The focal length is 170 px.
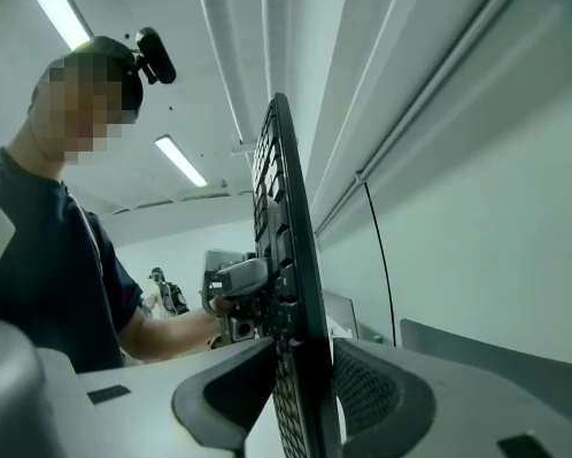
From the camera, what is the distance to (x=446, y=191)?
47.6cm

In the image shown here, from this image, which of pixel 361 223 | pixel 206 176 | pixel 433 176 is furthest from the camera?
pixel 206 176

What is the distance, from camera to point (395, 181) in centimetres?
77.1

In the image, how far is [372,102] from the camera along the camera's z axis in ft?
1.871

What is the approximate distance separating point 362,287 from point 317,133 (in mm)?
1105

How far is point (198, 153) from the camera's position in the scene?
6.569 ft

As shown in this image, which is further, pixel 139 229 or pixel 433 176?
pixel 139 229

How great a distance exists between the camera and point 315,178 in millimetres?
1366

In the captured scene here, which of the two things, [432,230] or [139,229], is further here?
[139,229]

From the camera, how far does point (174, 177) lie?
2355 millimetres

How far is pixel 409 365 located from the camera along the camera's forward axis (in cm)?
4.7

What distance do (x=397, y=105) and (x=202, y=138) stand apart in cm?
190.4

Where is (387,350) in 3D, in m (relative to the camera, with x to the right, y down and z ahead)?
(0.049, 0.058, 0.063)

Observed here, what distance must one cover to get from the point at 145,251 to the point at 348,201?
3603mm

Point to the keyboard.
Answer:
[294, 336]

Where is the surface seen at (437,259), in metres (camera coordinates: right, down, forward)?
(0.593, 0.107, 0.537)

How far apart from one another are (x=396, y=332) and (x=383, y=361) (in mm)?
1053

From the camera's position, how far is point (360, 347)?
7.3 cm
